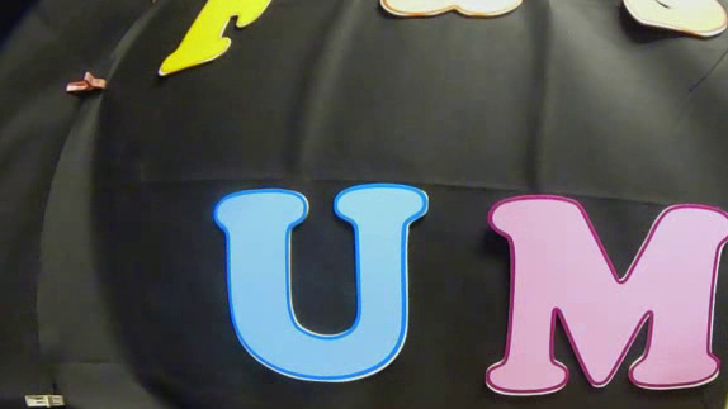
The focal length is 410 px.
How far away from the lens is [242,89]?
0.563 meters

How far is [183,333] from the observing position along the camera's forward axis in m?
0.522

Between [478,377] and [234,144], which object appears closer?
[478,377]

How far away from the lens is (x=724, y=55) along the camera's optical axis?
0.369m

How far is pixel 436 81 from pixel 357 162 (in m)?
0.143

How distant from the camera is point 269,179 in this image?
51.0 cm

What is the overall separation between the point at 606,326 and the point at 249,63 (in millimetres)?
630

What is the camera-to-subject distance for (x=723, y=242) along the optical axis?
322mm

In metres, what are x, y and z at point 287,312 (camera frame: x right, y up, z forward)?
(-0.097, -0.137, 0.467)

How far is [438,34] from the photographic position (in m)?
0.488

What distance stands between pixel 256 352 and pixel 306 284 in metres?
0.123

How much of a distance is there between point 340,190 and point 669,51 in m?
0.466

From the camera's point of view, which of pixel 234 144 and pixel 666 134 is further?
pixel 234 144

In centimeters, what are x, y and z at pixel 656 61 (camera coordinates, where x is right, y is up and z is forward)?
(34.0, 23.4, 39.5)

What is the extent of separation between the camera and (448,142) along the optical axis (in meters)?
0.448

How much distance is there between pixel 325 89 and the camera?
0.514 meters

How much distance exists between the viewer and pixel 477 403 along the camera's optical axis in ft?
1.259

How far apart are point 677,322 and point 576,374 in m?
0.136

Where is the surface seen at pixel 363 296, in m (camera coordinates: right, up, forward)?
(-0.003, -0.113, 0.440)

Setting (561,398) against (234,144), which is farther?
(234,144)

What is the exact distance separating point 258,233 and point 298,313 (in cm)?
12.0
